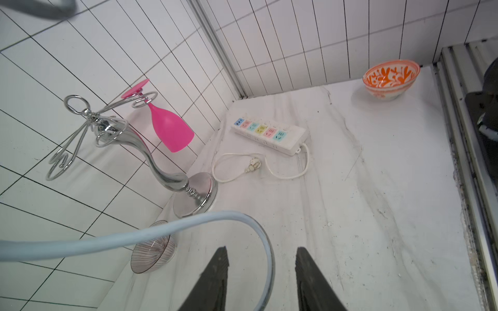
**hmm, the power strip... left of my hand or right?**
right

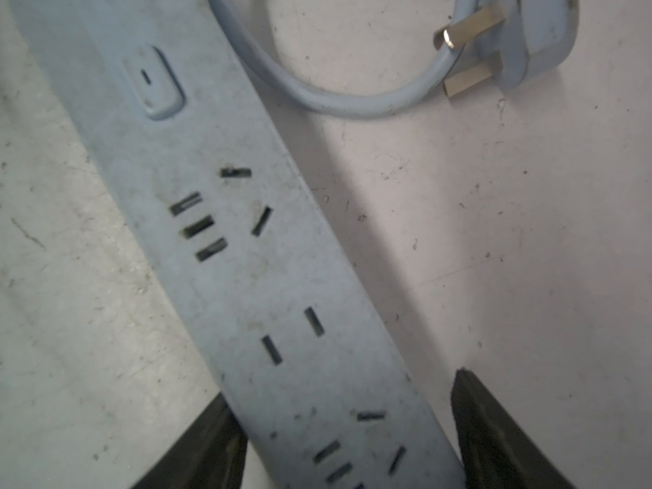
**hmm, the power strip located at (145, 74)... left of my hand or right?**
left

